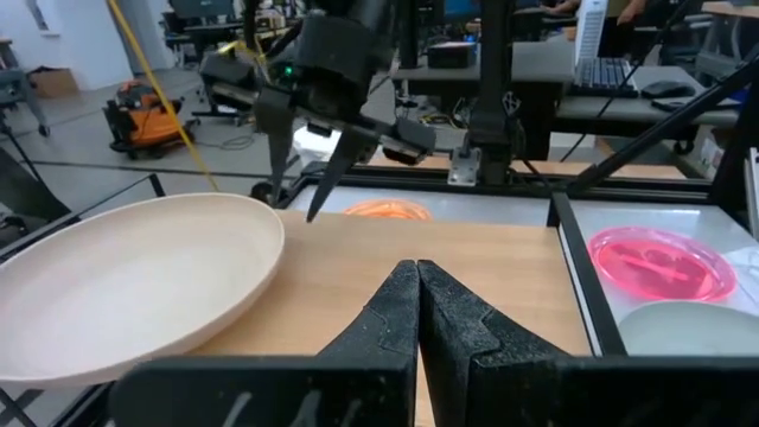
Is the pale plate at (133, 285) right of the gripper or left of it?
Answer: Confirmed: left.
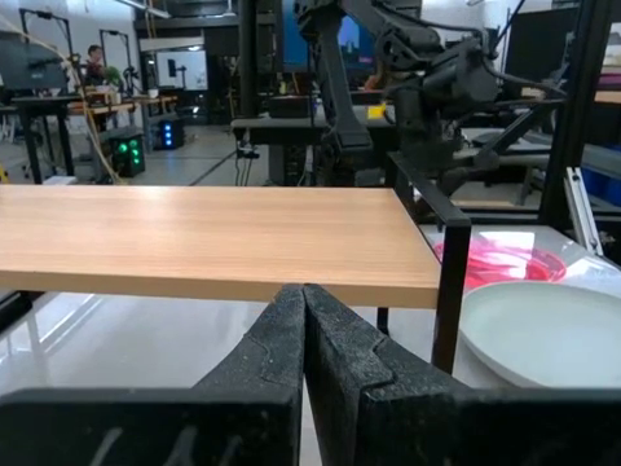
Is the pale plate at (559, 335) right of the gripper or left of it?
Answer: Confirmed: right.
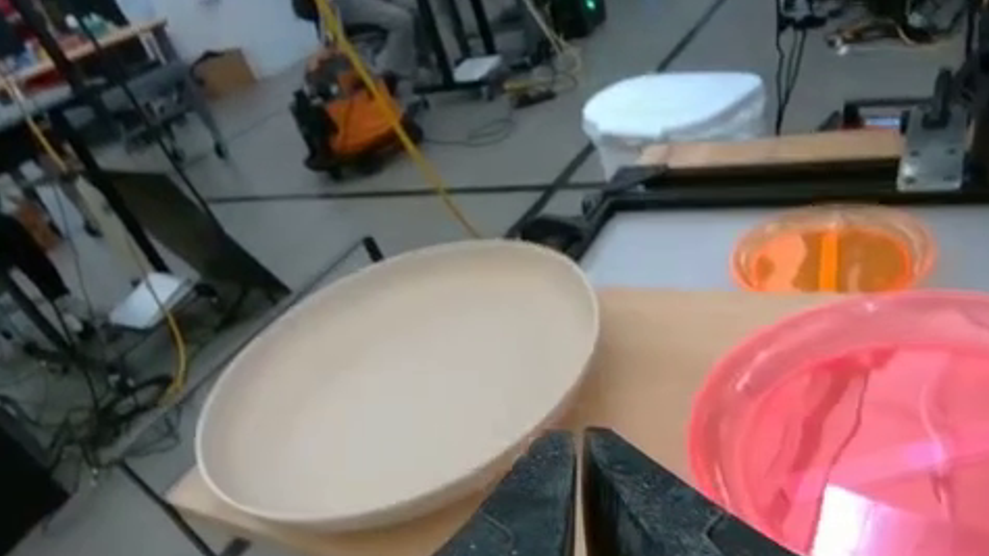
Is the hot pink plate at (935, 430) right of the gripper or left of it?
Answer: Confirmed: right.
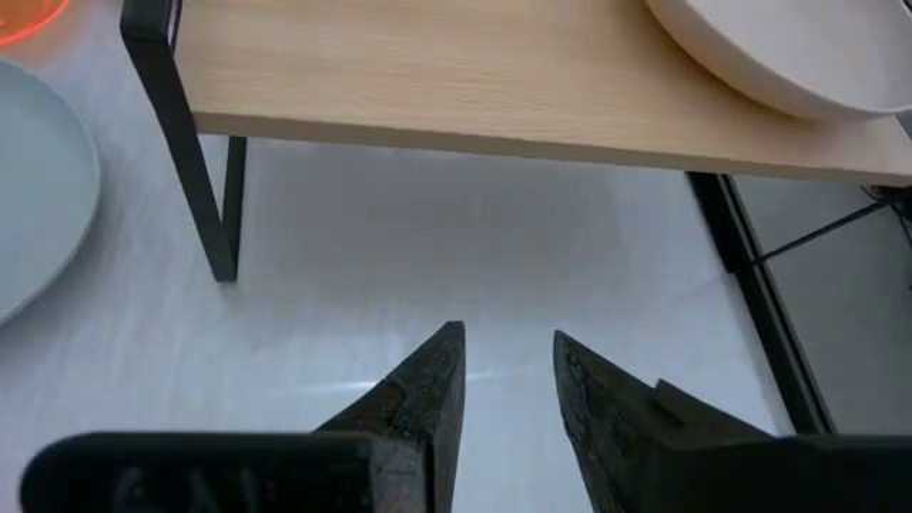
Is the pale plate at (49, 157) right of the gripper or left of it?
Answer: Confirmed: left.
